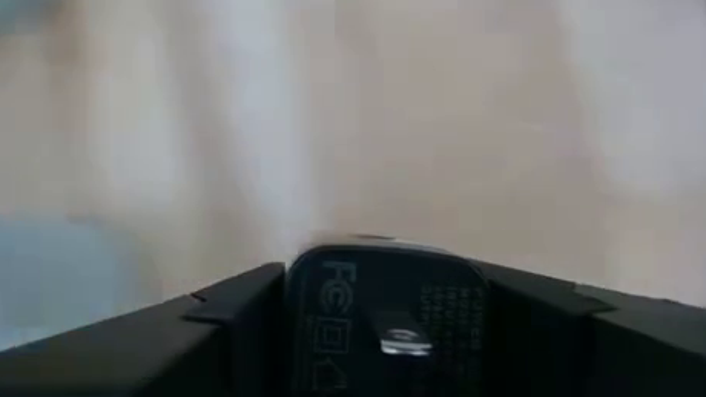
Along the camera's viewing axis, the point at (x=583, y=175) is 0.17 meters out.
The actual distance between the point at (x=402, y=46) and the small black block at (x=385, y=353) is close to 0.12 meters.
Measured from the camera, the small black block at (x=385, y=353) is 0.08 meters away.
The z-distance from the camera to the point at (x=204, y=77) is 0.18 meters.
